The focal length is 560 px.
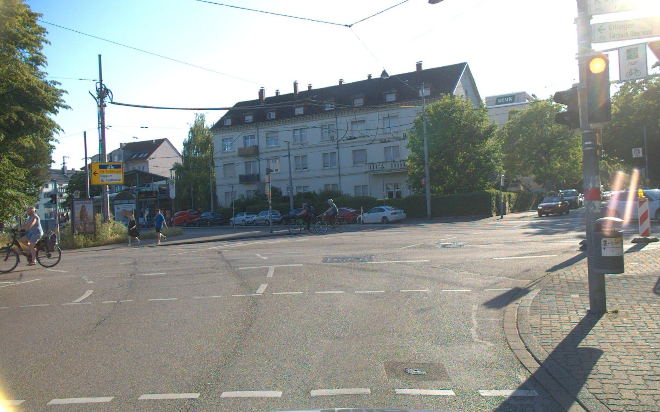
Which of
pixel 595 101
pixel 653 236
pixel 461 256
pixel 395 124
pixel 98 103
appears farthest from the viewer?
pixel 395 124

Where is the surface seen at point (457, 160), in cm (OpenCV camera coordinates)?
(1077, -355, 4909)

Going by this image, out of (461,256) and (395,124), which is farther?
(395,124)

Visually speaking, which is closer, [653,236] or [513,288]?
[513,288]

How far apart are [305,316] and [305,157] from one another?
6755 cm

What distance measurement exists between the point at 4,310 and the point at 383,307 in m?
6.22

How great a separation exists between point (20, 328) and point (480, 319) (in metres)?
6.16

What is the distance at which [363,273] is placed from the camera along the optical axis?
37.8 feet

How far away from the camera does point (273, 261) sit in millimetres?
14088

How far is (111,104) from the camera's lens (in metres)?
32.4

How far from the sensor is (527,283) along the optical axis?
966 centimetres

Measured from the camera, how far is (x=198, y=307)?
8386 millimetres

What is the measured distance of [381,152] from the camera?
226 ft

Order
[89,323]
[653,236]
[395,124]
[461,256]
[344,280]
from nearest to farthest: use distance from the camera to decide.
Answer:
[89,323] < [344,280] < [461,256] < [653,236] < [395,124]

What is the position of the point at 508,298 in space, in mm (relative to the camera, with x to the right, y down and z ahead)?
(2621, 1392, 8416)

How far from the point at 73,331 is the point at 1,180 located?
28216 millimetres

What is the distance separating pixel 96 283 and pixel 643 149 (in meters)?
36.5

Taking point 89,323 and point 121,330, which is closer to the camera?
point 121,330

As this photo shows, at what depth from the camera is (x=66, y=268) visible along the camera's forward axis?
50.5 feet

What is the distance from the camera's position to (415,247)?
16646mm

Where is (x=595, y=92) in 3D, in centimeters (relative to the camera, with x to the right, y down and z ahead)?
(321, -129, 684)

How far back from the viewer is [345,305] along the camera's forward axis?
8.12m

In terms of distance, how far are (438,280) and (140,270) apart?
771 centimetres
